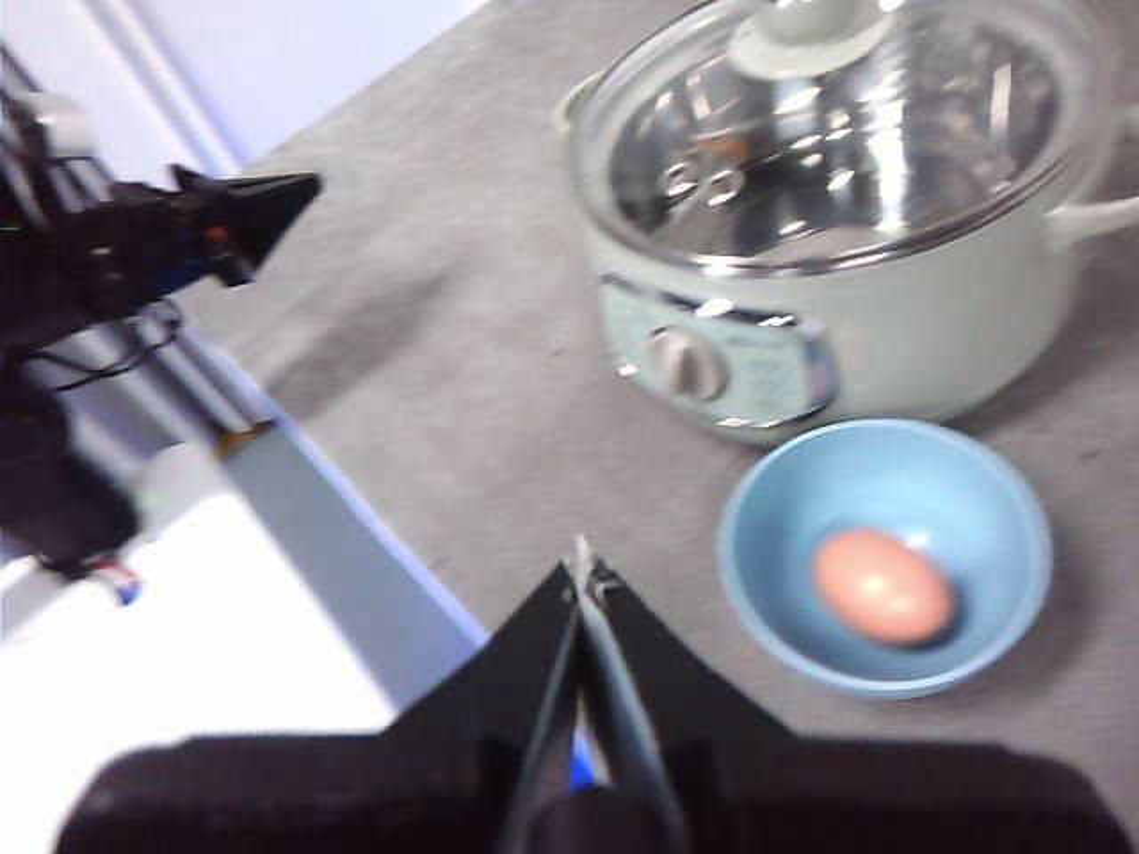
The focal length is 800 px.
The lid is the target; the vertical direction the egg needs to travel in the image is up.
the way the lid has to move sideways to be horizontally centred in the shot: left.
